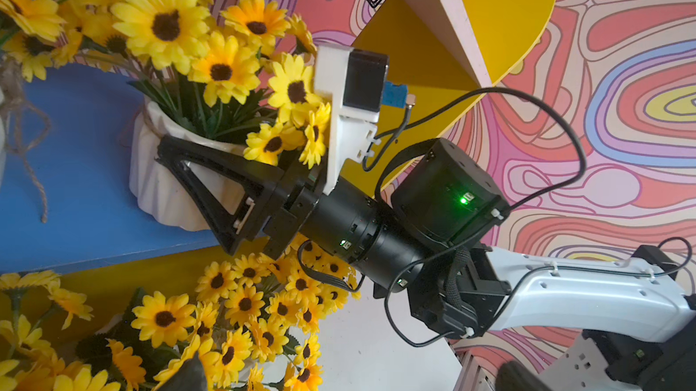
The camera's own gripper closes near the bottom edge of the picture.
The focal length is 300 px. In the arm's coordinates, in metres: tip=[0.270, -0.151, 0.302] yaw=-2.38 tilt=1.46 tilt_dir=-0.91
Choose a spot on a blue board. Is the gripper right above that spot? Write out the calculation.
Blue board: at (98, 230)
Spot straight below the gripper: below the image
Offset right in the image ≈ -0.108 m
Offset up in the image ≈ 0.114 m
Image right, in the arm's axes = (cos(yaw), sin(yaw)) = (cos(-2.38), sin(-2.38)) = (-0.724, -0.690)
Image up, in the arm's axes = (-sin(yaw), cos(yaw)) = (0.690, -0.724)
Move = offset right × image right + offset up × image up = -0.108 × (-0.724, -0.690) + 0.114 × (0.690, -0.724) = (0.157, -0.008) m
New position = tip + move = (0.270, -0.151) + (0.157, -0.008) = (0.427, -0.159) m
Length of the move = √(0.157² + (-0.008)²) = 0.157 m
Lined up (within 0.02 m)? 0.157 ≥ 0.02, so no
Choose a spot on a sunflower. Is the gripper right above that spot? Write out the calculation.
Sunflower: at (163, 320)
Spot straight below the gripper: below the image
Offset right in the image ≈ -0.042 m
Offset up in the image ≈ 0.076 m
Image right, in the arm's axes = (cos(yaw), sin(yaw)) = (cos(-2.38), sin(-2.38)) = (-0.724, -0.690)
Image up, in the arm's axes = (-sin(yaw), cos(yaw)) = (0.690, -0.724)
Move = offset right × image right + offset up × image up = -0.042 × (-0.724, -0.690) + 0.076 × (0.690, -0.724) = (0.083, -0.026) m
New position = tip + move = (0.270, -0.151) + (0.083, -0.026) = (0.353, -0.177) m
Length of the move = √(0.083² + (-0.026)²) = 0.087 m
Lined up (within 0.02 m)? 0.087 ≥ 0.02, so no
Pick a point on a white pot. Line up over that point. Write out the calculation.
White pot: at (166, 201)
Spot straight below the gripper: below the image
Offset right in the image ≈ -0.084 m
Offset up in the image ≈ 0.132 m
Image right, in the arm's axes = (cos(yaw), sin(yaw)) = (cos(-2.38), sin(-2.38)) = (-0.724, -0.690)
Image up, in the arm's axes = (-sin(yaw), cos(yaw)) = (0.690, -0.724)
Move = offset right × image right + offset up × image up = -0.084 × (-0.724, -0.690) + 0.132 × (0.690, -0.724) = (0.152, -0.038) m
New position = tip + move = (0.270, -0.151) + (0.152, -0.038) = (0.422, -0.189) m
Length of the move = √(0.152² + (-0.038)²) = 0.157 m
Lined up already (within 0.02 m)? 0.157 ≥ 0.02, so no
